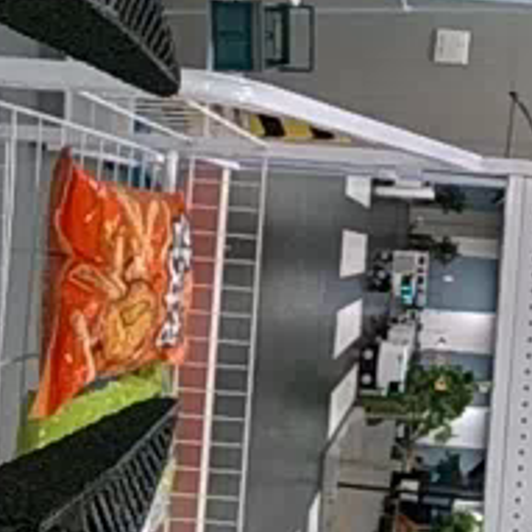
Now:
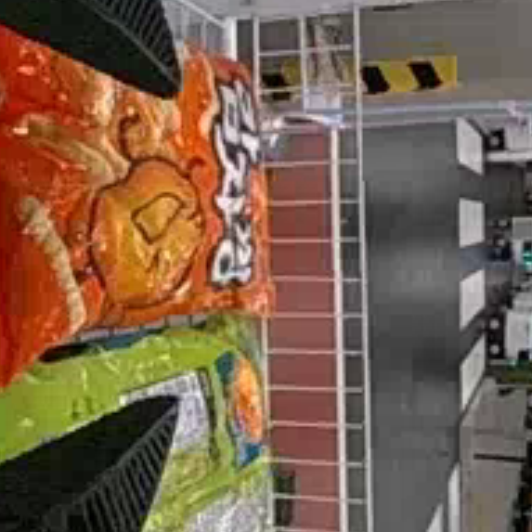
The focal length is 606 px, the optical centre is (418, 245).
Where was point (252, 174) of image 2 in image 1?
[186, 275]
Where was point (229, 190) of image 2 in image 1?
[172, 288]
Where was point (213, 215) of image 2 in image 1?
[162, 307]
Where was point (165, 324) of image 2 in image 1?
[122, 372]
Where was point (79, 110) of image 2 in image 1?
[106, 261]
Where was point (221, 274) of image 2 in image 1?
[160, 341]
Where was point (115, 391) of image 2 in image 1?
[97, 417]
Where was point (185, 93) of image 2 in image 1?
[153, 234]
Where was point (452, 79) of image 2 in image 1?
[344, 135]
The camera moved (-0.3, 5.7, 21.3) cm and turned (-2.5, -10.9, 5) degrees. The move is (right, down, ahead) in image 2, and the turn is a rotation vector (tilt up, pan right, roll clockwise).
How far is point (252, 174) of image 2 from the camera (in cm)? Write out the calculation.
In image 1: (186, 275)
Lens distortion: small
With the camera's turn undone = (186, 275) rotated by (2.5, 10.9, -5) degrees = (313, 262)
Disparity in y = 262 - 174 = 88 px
Pixels from centre = 262 - 245 = 17 px
Depth = (focal length * move down - pixels from centre * move ahead) / disparity = (606 * 5.7 - 17 * 21.3) / 88 = (3454.2 - 362.1) / 88 = 3092.1 / 88 = 35.1 cm
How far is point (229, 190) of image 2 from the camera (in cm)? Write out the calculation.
In image 1: (172, 288)
Lens distortion: small
With the camera's turn undone = (172, 288) rotated by (2.5, 10.9, -5) degrees = (302, 275)
Disparity in y = 275 - 190 = 85 px
Pixels from centre = 275 - 245 = 30 px
Depth = (focal length * move down - pixels from centre * move ahead) / disparity = (606 * 5.7 - 30 * 21.3) / 85 = (3454.2 - 639) / 85 = 2815.2 / 85 = 33.1 cm
